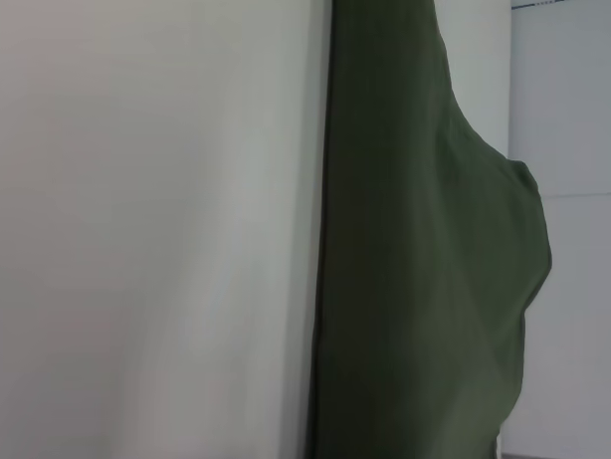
Input: More than 2 inches between the camera and the point at x=23, y=124?
Output: Yes.
Input: Depth estimate for the point at x=174, y=452, please.
Output: The point at x=174, y=452 is at a depth of 6 inches.
Input: Which of these two is further from the camera: the point at x=565, y=419, the point at x=112, y=277?
Output: Of the point at x=565, y=419 and the point at x=112, y=277, the more distant from the viewpoint is the point at x=565, y=419.
Input: I'm trying to figure out how much farther back the point at x=493, y=103 is than the point at x=206, y=243. Any idea?
Output: The camera's distance to the point at x=493, y=103 is greater than its distance to the point at x=206, y=243 by 25 inches.
Input: From this vantage point, how far off is the point at x=5, y=74?
Output: In this image, the depth of the point at x=5, y=74 is roughly 4 inches.
Input: Can you estimate how far the point at x=5, y=74 is from the point at x=565, y=419?
Output: In the real scene, the point at x=565, y=419 and the point at x=5, y=74 are separated by 33 inches, point to point.
